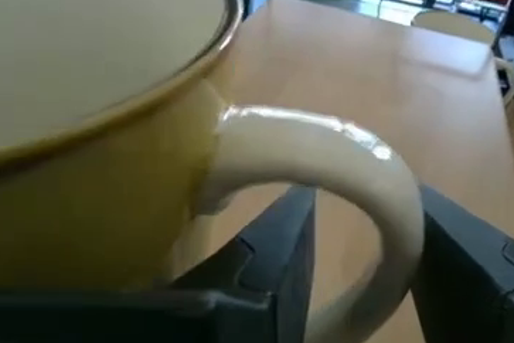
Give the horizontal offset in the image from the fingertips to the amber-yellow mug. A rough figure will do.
Left by 43 millimetres.
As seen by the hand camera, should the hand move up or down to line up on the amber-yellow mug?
Up.
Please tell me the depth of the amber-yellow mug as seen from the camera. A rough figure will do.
58 millimetres.
